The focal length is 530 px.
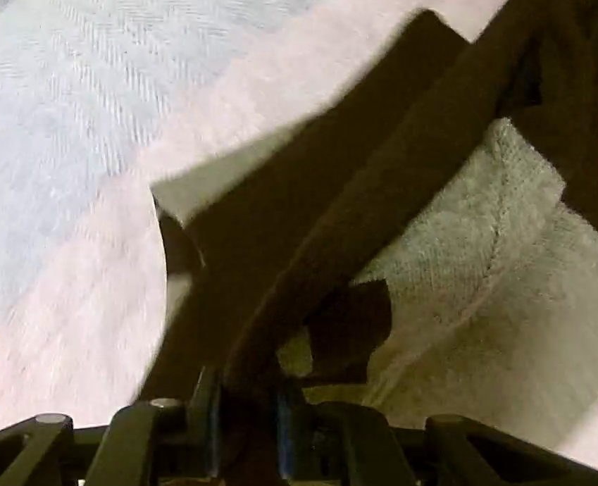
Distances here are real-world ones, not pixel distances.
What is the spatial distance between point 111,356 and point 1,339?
0.287 feet

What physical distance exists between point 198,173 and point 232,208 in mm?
34

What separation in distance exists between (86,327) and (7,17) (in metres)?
0.280

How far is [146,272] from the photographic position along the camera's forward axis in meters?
0.291

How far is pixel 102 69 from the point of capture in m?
0.332

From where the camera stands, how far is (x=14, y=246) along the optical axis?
0.312 metres

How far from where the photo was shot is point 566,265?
255mm

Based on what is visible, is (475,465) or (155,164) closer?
(475,465)

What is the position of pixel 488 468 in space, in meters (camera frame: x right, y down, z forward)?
(0.032, 0.037, 0.078)

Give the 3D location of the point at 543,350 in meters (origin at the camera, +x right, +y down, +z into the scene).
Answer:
(0.127, 0.053, 0.247)

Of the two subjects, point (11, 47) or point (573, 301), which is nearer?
point (573, 301)

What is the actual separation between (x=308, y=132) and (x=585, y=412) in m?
0.215

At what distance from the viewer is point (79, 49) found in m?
0.340

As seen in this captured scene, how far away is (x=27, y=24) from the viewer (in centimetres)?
35.7

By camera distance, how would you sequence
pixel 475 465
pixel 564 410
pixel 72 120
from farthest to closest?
pixel 72 120 → pixel 564 410 → pixel 475 465

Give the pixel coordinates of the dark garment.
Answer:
(378, 161)

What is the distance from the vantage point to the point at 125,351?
28.2 cm

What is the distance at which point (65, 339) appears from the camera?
0.290m
